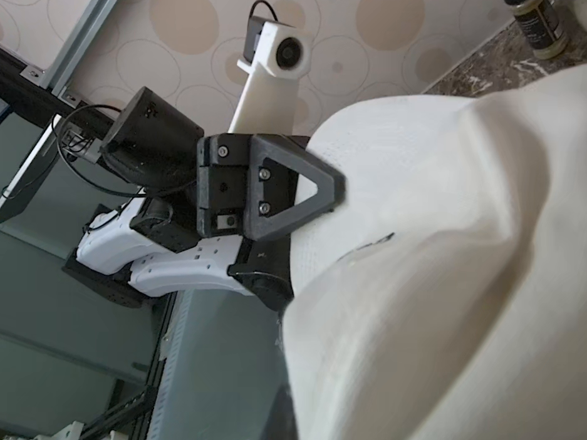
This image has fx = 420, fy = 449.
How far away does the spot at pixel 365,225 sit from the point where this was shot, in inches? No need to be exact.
About 9in from the camera.
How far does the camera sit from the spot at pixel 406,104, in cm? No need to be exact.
Looks like 20cm.
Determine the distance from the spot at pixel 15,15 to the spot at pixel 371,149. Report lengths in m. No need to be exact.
The distance is about 0.67m.
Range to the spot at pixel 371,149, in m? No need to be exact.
About 0.22m.
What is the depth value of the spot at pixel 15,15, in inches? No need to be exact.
25in from the camera.
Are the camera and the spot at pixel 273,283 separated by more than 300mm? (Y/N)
Y.
